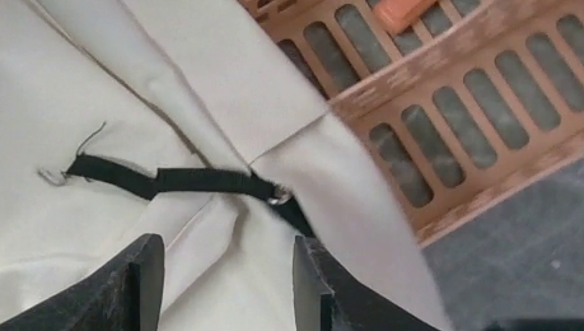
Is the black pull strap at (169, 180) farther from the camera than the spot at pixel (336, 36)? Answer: no
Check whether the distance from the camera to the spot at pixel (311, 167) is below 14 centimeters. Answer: no
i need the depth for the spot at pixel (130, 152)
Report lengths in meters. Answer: 0.242 meters
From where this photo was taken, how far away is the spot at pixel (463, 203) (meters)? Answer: 0.348 meters
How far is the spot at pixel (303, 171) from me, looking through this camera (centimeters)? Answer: 24.0 centimeters
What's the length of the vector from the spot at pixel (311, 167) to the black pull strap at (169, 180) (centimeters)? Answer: 6.2 centimeters
